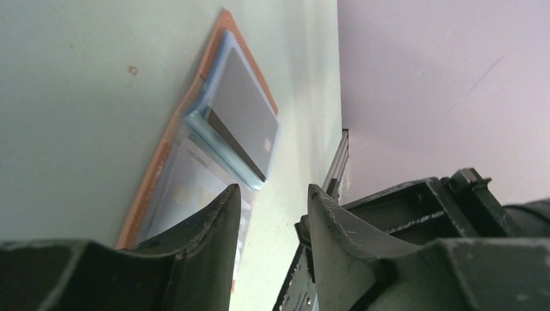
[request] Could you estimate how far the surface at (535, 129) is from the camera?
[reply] 57.1 cm
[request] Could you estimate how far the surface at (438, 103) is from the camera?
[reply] 61.5 cm
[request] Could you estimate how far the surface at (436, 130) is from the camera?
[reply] 64.3 cm
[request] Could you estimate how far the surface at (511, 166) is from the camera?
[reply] 61.8 cm
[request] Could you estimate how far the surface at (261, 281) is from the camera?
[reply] 25.0 cm
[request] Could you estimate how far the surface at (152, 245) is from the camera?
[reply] 7.0 cm
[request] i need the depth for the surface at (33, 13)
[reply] 8.2 cm
